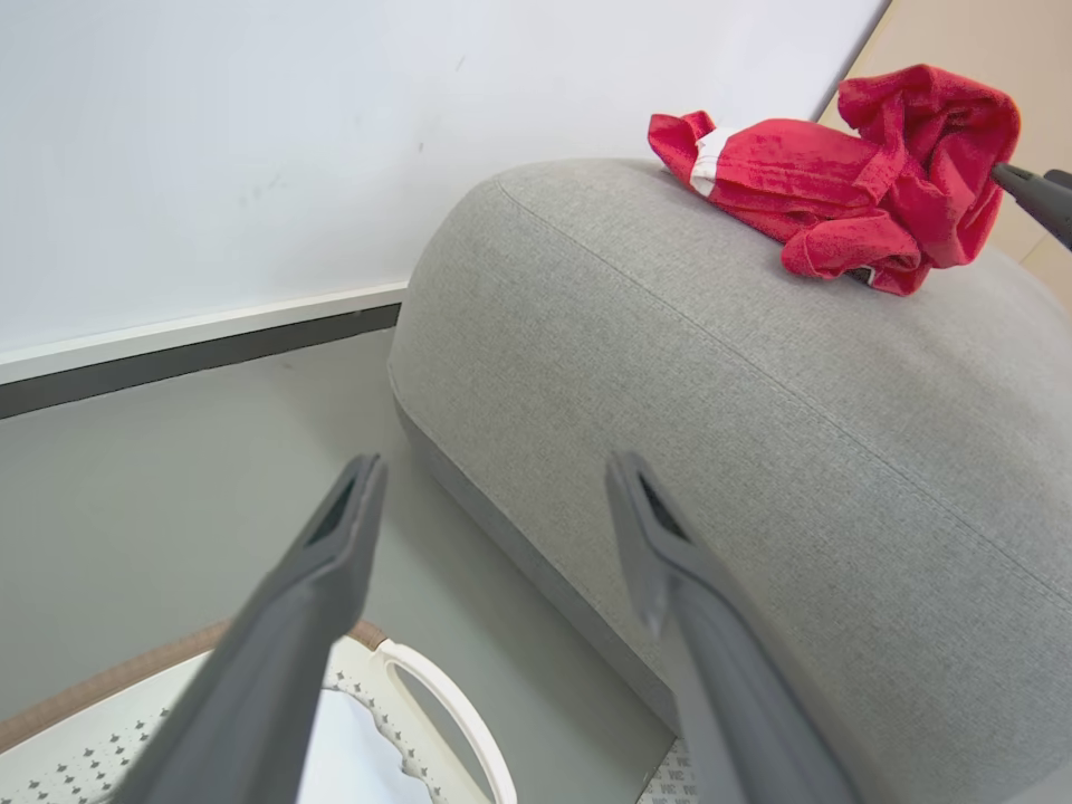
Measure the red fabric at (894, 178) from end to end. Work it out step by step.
Actual size ≈ 17.9 cm
Edge pixels: (733, 135), (998, 206)
Size in pixels = √((998 - 733)² + (206 - 135)²) = 274 px
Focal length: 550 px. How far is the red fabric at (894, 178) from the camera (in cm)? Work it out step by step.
Distance from the camera = focal length · actual size / size in pixels = 550 · 17.9 / 274 = 35.9 cm
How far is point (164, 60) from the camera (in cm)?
41.5
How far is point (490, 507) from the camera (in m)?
0.487
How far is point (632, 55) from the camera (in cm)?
76.4
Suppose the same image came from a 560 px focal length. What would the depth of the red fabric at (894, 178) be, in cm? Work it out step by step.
Distance from the camera = focal length · actual size / size in pixels = 560 · 17.9 / 274 = 36.6 cm
